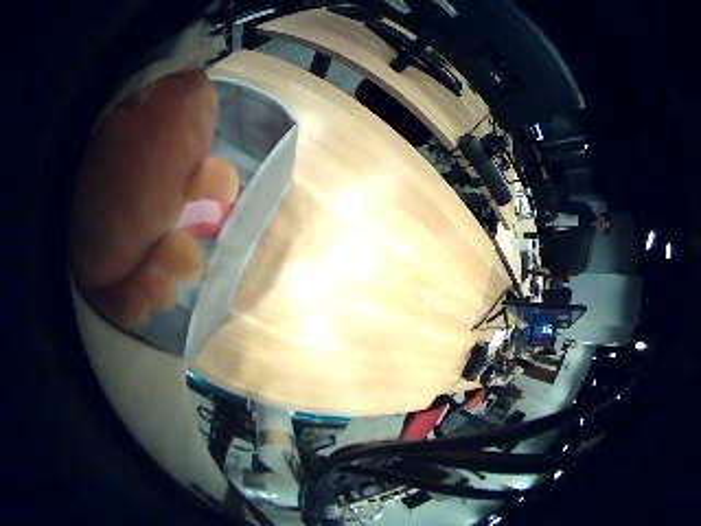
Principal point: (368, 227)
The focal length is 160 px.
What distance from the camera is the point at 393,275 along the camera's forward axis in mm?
374

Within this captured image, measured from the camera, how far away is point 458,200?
19.36 inches

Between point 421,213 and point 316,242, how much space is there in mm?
277

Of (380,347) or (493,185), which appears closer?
(380,347)

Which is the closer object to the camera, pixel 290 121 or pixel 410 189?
pixel 290 121

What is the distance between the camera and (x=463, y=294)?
497 mm

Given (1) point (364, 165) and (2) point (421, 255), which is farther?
(2) point (421, 255)

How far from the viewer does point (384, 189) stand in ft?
1.214

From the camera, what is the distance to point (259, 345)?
0.800 feet

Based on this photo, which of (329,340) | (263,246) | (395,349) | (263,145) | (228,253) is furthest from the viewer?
(395,349)

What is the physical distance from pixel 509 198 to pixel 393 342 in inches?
24.31

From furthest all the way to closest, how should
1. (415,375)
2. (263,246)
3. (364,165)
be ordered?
(415,375) → (364,165) → (263,246)

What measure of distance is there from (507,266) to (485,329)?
0.414 metres

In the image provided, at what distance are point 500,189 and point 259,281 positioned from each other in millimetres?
718

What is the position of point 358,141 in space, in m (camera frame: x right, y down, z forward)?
(-0.020, -0.229, 0.344)

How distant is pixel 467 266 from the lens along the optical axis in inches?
19.98

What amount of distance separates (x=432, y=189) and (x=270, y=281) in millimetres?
459

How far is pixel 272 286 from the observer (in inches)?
10.41

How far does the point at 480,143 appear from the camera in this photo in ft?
1.259

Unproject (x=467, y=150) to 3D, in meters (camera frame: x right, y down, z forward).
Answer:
(0.293, -0.260, 0.388)

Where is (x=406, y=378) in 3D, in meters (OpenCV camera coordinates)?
(0.120, 0.416, 0.391)

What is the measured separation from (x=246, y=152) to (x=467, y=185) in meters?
0.709

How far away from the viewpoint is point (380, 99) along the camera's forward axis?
64.7cm
